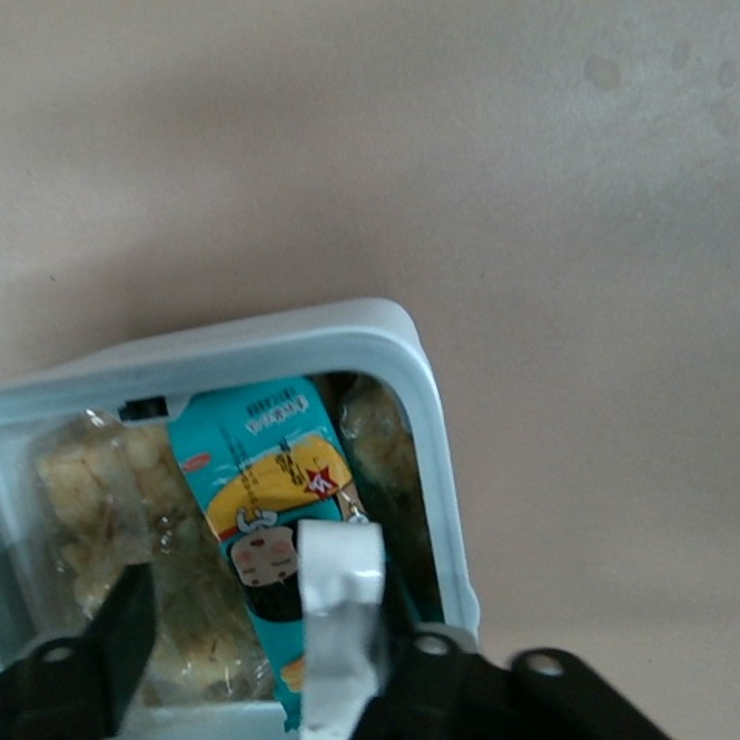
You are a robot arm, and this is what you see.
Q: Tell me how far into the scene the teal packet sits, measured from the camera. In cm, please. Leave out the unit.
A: 17.6
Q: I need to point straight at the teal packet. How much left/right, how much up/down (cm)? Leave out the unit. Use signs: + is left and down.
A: +0.2, -3.6
